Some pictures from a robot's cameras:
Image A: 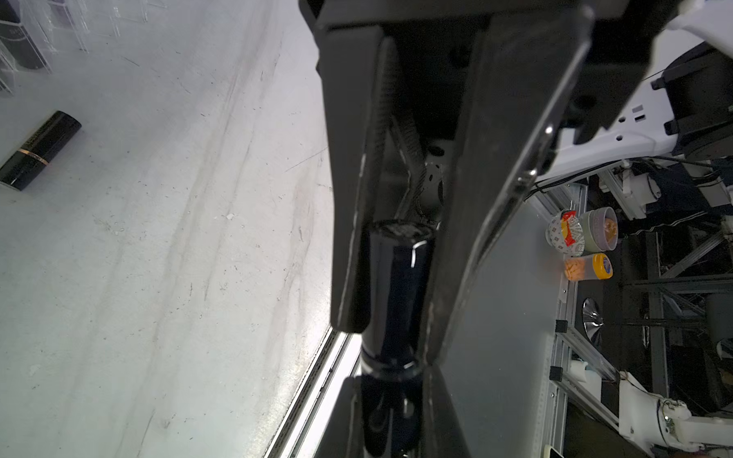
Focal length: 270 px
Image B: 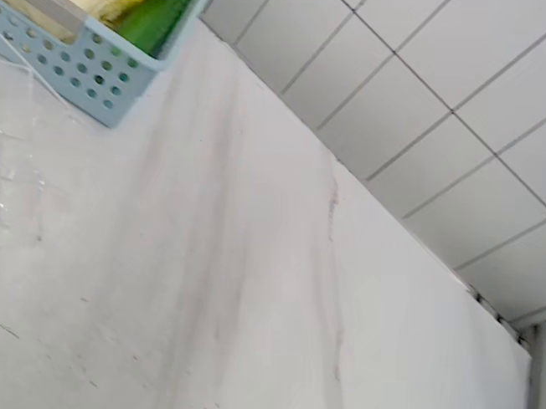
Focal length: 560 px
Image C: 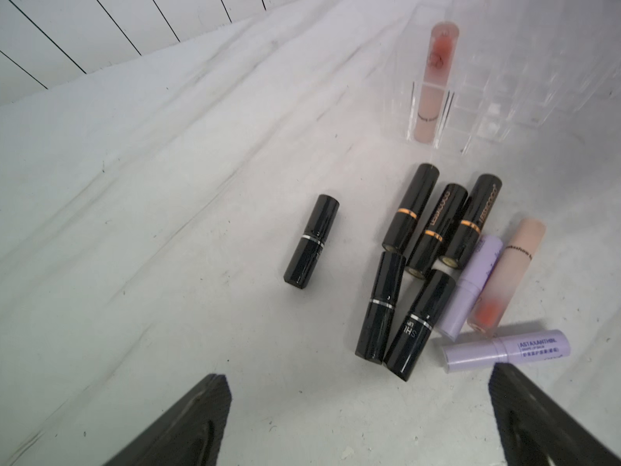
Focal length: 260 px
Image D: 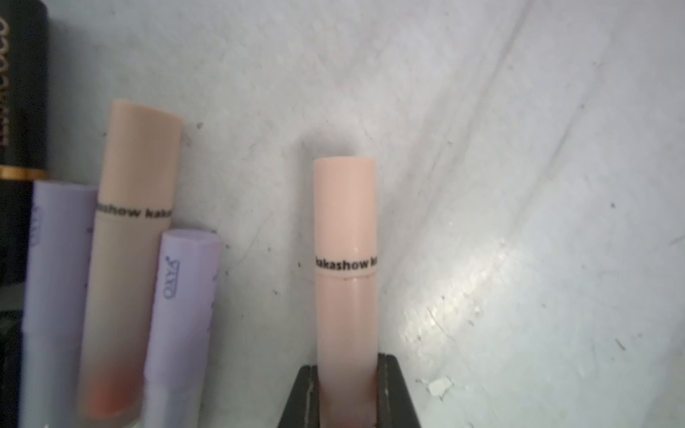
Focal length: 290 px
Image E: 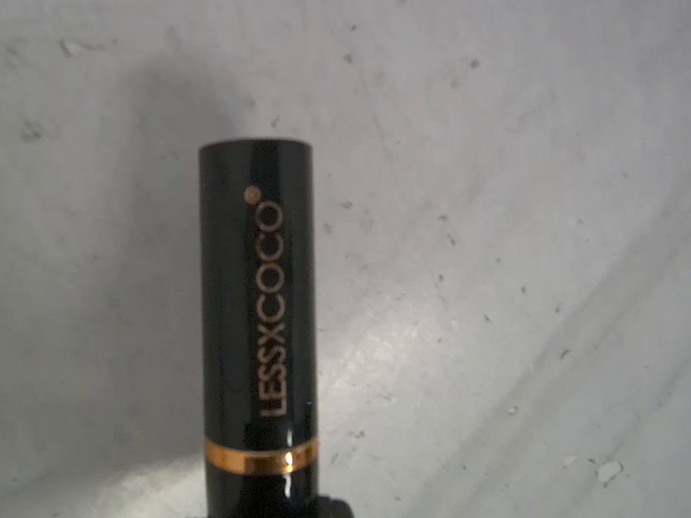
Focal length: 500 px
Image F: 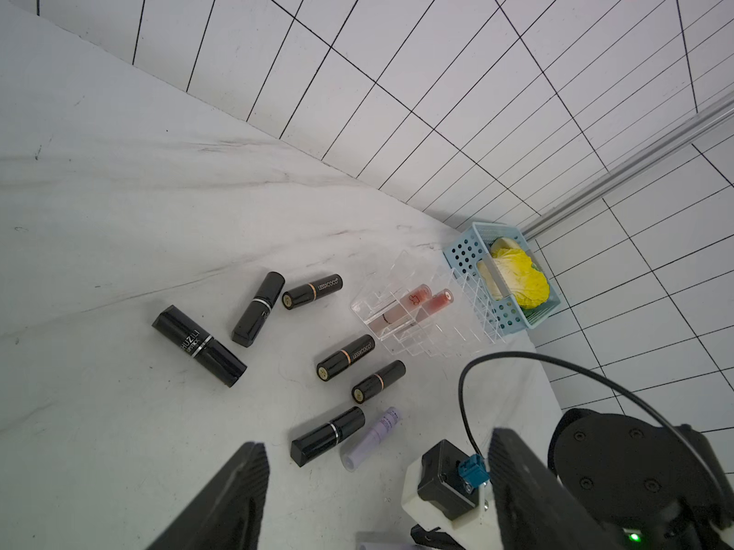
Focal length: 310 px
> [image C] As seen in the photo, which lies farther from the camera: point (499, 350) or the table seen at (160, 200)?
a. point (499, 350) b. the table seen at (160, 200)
b
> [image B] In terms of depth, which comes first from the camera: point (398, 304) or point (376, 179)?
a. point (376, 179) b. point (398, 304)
b
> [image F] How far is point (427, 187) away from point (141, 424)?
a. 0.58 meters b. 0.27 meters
a
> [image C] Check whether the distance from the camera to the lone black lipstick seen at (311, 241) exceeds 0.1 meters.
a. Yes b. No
a
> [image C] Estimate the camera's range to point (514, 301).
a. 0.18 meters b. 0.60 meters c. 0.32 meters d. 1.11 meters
a
